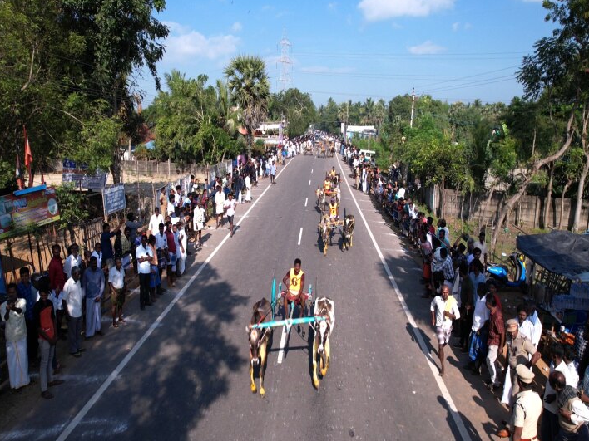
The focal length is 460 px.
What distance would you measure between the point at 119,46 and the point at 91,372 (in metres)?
18.9

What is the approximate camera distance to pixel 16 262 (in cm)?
1438

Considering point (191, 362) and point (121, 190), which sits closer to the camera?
point (191, 362)

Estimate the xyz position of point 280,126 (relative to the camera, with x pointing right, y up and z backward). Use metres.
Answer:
(-1.94, 13.33, -65.18)

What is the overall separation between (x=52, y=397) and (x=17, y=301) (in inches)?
63.9

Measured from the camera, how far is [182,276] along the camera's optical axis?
43.5ft

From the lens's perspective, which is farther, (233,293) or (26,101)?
(26,101)

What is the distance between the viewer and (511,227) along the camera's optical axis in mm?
24838

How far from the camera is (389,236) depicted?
19181 mm

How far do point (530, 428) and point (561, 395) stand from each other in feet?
1.87

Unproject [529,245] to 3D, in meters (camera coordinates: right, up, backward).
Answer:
(5.86, -0.62, -11.46)

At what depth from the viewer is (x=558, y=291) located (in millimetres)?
10545

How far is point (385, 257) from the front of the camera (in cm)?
1585

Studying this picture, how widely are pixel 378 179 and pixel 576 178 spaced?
10830 millimetres

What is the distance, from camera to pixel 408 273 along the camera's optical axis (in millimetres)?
14136

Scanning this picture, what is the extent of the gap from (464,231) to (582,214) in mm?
7430

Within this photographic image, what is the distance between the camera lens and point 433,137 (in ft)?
94.8

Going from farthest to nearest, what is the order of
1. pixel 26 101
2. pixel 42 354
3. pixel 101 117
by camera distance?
pixel 101 117, pixel 26 101, pixel 42 354

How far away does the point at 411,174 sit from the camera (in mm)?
32606

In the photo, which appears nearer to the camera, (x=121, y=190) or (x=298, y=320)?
(x=298, y=320)

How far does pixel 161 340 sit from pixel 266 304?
2665mm

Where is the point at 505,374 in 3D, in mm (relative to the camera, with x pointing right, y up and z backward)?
(3324, -2439, -7242)

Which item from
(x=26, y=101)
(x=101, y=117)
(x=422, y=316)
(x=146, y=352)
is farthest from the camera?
(x=101, y=117)
